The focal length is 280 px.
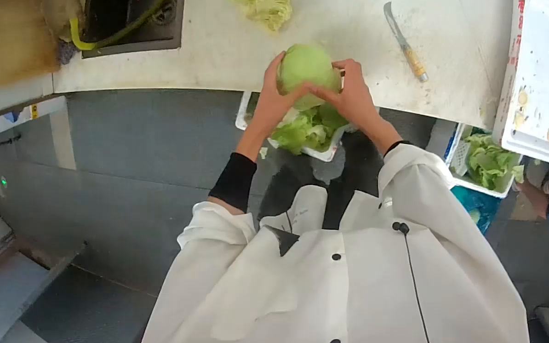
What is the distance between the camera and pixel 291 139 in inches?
43.47

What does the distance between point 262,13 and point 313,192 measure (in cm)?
40.9

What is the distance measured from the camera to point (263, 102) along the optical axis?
1.653 ft

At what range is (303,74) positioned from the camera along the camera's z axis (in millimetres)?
503

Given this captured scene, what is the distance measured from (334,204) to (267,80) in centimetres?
27.7

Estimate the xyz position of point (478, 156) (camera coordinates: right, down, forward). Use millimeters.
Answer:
(958, -80, 1078)

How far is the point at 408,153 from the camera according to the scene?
410 mm

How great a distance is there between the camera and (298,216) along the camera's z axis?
1.747ft

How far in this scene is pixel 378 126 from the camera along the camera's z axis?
1.498 feet

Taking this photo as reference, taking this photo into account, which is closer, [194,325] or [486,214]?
[194,325]

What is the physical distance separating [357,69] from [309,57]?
9.5 cm

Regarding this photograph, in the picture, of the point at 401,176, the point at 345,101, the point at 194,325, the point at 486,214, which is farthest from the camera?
the point at 486,214

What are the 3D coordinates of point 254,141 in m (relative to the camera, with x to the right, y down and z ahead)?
(-0.034, -0.051, 0.490)

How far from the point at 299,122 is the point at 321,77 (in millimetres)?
599

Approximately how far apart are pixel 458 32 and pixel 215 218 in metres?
0.676

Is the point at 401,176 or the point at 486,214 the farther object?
the point at 486,214

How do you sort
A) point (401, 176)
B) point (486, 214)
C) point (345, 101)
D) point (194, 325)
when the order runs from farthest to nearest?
point (486, 214) > point (345, 101) > point (401, 176) > point (194, 325)

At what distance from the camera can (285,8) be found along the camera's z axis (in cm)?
53.5

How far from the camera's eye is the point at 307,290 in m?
0.286

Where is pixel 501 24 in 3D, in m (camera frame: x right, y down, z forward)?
(0.562, -0.385, 0.468)

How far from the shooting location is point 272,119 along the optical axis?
0.495 m

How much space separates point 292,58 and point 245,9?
5.90 inches
